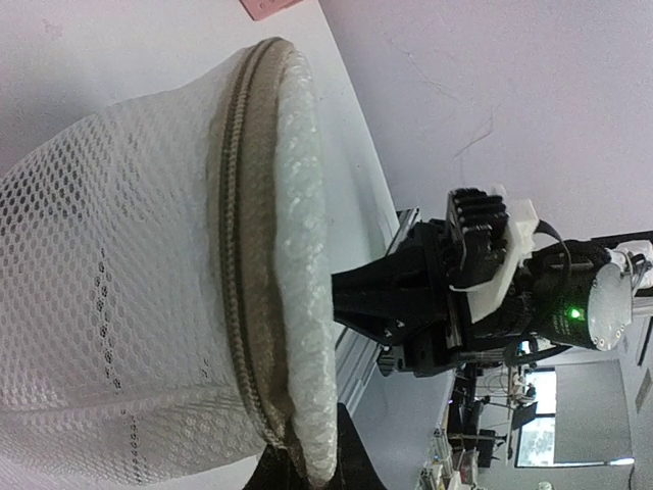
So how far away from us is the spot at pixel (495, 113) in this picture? The camera sees the spot at pixel (495, 113) at a depth of 53.9 centimeters.
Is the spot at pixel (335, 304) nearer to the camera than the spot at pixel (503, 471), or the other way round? Between the spot at pixel (503, 471) and the spot at pixel (335, 304), the lens is nearest to the spot at pixel (335, 304).
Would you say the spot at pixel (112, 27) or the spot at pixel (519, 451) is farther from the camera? Of the spot at pixel (112, 27) and the spot at pixel (519, 451), the one with the larger depth is the spot at pixel (519, 451).
